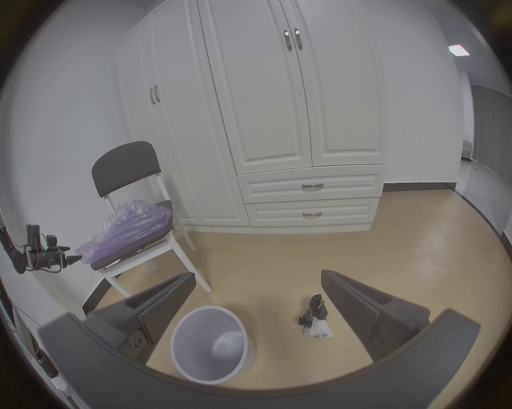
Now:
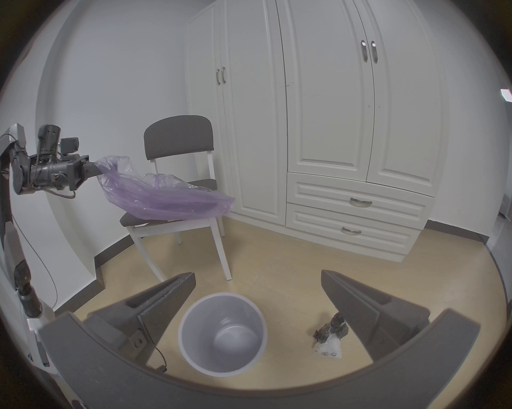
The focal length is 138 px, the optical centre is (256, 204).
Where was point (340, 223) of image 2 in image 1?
[299, 210]
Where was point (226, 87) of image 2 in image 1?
[161, 106]
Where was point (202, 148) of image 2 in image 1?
[149, 173]
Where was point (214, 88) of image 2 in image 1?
[150, 108]
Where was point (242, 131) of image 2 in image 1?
[185, 146]
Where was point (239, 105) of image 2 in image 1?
[177, 120]
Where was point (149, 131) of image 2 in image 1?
[95, 168]
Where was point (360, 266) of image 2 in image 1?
[330, 244]
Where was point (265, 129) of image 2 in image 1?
[205, 139]
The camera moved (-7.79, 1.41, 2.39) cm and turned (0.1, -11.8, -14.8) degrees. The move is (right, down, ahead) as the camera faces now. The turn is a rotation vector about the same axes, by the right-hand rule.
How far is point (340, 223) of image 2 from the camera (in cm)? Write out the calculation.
In image 1: (299, 210)
Lens distortion: too large to triangulate
Depth by eye ≈ 69.2 cm
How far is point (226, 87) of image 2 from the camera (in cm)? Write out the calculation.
In image 1: (161, 106)
Lens distortion: too large to triangulate
Depth by eye ≈ 66.9 cm
